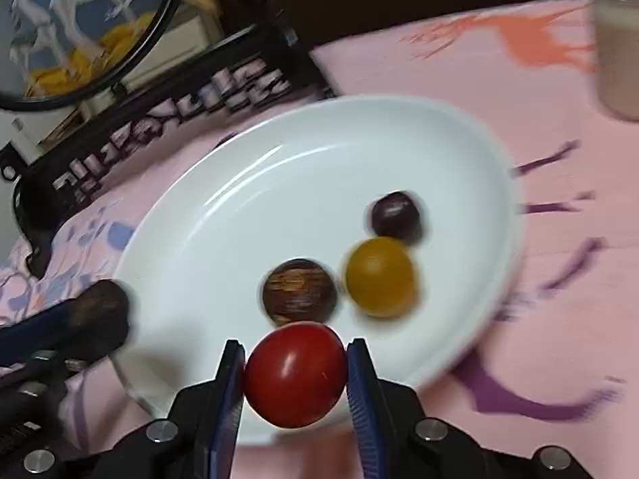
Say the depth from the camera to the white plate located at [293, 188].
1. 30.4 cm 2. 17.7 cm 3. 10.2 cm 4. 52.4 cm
1.
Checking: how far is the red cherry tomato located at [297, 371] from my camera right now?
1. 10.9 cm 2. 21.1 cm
1.
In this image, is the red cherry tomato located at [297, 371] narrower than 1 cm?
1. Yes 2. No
2.
